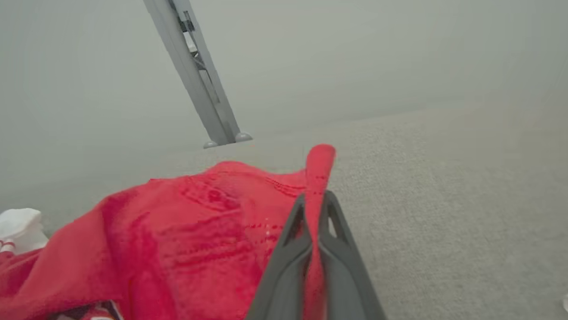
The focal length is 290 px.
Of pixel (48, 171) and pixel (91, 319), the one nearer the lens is pixel (91, 319).
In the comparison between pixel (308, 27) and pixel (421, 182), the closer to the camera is pixel (421, 182).
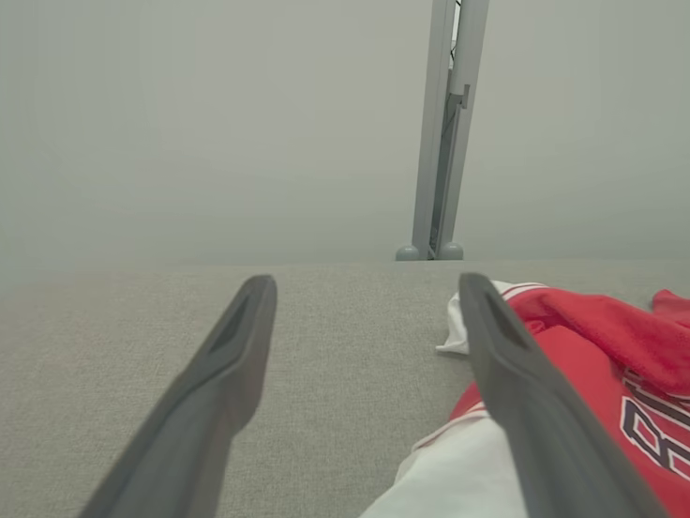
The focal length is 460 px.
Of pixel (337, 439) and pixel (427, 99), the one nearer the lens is pixel (337, 439).
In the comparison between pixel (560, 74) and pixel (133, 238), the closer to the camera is pixel (560, 74).
